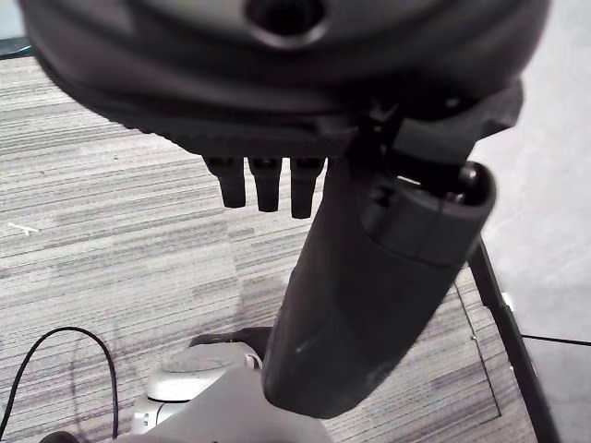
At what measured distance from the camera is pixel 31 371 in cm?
49.0

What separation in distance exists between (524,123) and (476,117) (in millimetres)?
634

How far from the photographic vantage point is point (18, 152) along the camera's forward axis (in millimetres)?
580

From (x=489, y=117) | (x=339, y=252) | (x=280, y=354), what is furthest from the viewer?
(x=280, y=354)

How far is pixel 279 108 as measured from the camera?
0.06m

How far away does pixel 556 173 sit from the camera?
1.604ft

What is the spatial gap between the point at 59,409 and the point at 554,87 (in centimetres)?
101.4

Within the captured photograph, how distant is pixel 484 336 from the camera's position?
630 mm

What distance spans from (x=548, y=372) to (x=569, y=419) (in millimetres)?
93

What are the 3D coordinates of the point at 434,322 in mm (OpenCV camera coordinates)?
(303, 202, 617)

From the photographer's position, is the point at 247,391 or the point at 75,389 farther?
the point at 75,389

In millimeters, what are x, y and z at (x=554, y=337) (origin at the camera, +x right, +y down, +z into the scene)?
(514, 213, 554)

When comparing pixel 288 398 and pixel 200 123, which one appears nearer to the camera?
pixel 200 123

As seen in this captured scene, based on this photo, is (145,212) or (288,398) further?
(145,212)

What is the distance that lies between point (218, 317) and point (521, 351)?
666mm

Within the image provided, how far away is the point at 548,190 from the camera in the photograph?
19.93 inches

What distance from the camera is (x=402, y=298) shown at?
0.235 feet

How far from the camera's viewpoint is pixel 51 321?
51.2 cm

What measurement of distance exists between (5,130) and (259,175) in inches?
31.71

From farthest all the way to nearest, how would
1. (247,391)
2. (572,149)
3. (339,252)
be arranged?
1. (572,149)
2. (247,391)
3. (339,252)

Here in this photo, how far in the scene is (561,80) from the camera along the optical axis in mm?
451

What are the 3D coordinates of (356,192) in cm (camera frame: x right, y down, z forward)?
(1.4, -0.9, 6.6)

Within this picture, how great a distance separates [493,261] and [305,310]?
725 mm
